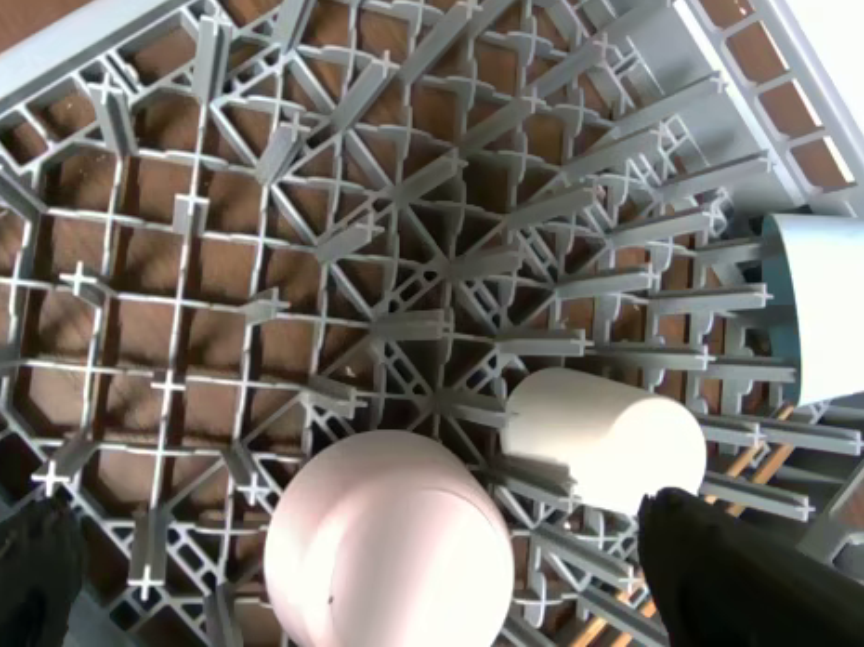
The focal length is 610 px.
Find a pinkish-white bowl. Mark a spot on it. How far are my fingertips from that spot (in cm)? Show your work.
Where the fingertips would meet: at (345, 528), depth: about 9.5 cm
Pinkish-white bowl: at (385, 538), depth: about 25.5 cm
Ahead = object depth - fingertip depth = 25.5 - 9.5 = 16.0 cm
Right of the fingertips: about 1.5 cm
Down from the fingertips: about 6.1 cm
Distance = sqrt(ahead^2 + right^2 + down^2) = sqrt(16.0^2 + 1.5^2 + 6.1^2) = 17.2 cm
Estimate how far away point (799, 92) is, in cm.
34.4
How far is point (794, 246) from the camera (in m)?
0.329
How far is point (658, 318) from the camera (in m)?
0.404
